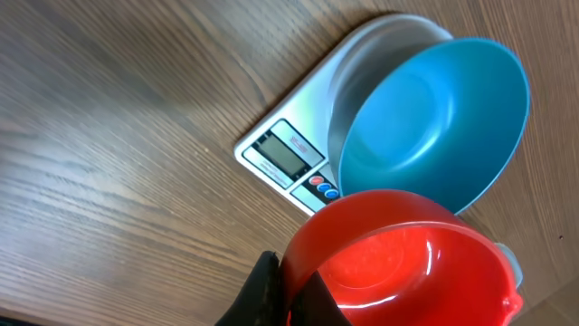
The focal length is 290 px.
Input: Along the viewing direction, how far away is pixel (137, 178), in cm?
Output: Looks like 27.9cm.
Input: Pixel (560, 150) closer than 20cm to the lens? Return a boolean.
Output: false
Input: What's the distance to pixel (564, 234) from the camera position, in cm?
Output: Maybe 59.6cm.
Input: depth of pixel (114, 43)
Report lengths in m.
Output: I'd say 0.221m.
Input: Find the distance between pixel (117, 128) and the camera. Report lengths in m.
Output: 0.251m, roughly.
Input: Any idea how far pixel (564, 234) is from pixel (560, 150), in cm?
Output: It's about 26.4cm.
